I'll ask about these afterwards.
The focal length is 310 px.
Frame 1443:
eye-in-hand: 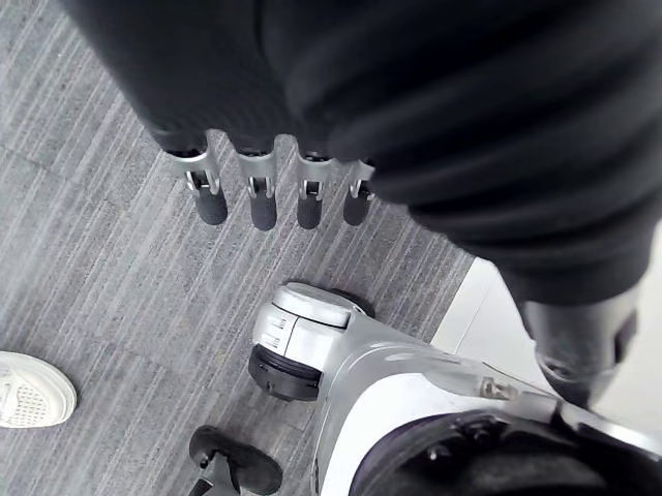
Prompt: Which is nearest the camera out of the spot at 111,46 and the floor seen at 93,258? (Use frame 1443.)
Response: The spot at 111,46

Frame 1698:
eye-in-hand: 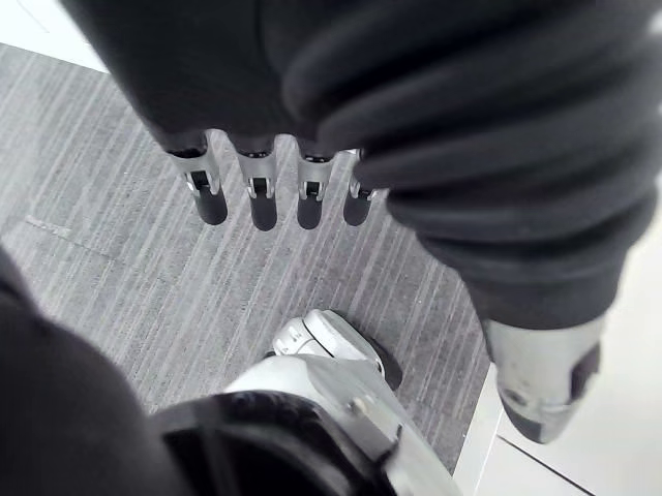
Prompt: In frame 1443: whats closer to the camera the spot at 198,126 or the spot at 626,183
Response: The spot at 626,183

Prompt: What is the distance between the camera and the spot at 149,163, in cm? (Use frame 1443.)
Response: Approx. 56 centimetres

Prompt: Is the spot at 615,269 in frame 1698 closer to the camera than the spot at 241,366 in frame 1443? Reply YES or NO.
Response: YES

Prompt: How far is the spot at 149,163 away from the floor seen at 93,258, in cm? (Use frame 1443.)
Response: Approx. 20 centimetres

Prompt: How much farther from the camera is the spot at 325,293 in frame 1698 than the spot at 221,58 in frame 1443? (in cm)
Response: 56 centimetres

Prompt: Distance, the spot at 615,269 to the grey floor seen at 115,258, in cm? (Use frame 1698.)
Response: Approx. 80 centimetres

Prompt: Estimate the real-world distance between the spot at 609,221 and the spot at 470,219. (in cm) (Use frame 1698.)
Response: Approx. 3 centimetres

